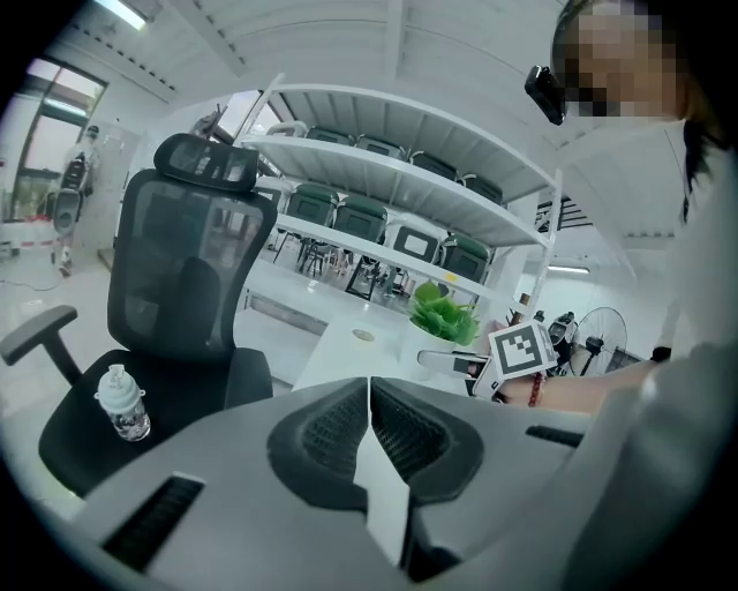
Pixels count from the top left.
**Question:** So how far away from us is point (487, 195) in this picture? I need it in millimetres. Tell me briefly.
**Answer:** Looks like 845 millimeters.

**Question:** How far into the scene is the plant near (445, 314), counting from the camera? I need it in millimetres. Tell me briefly.
**Answer:** The plant near (445, 314) sits about 306 millimeters away.

**Question:** What depth would a depth sensor at the camera report for point (464, 194)? I need it in millimetres. Tell me briefly.
**Answer:** Estimated at 739 millimeters.

**Question:** Please estimate how far point (403, 256) lies from the plant near (445, 314). I need it in millimetres. Tell me briefly.
**Answer:** The distance is about 527 millimeters.

**Question:** How far from the camera would you say point (381, 367) is? I need it in millimetres. Tell me briefly.
**Answer:** Its depth is about 329 millimeters.

